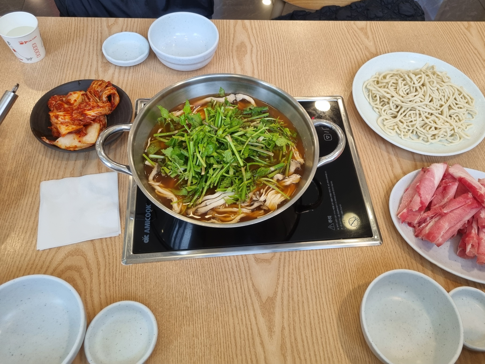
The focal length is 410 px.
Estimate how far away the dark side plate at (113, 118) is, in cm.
73.0
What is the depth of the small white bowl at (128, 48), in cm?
83.3
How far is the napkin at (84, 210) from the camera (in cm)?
64.7
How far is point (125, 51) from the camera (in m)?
0.82
